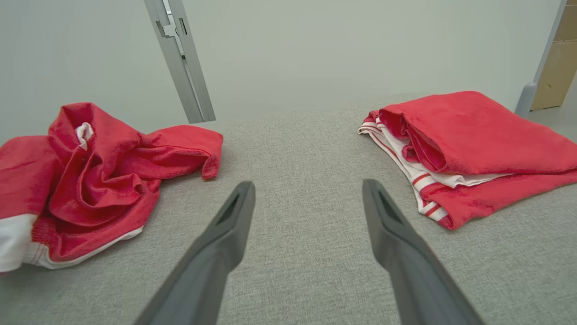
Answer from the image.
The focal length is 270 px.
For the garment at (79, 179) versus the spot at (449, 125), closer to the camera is the garment at (79, 179).
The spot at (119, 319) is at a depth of 18.4 centimeters.
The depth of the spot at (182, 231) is 24.0 centimeters.
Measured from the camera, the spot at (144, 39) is 64.4 centimeters away.
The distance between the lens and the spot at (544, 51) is 72.6 centimeters.
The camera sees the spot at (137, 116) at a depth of 74.1 centimeters.
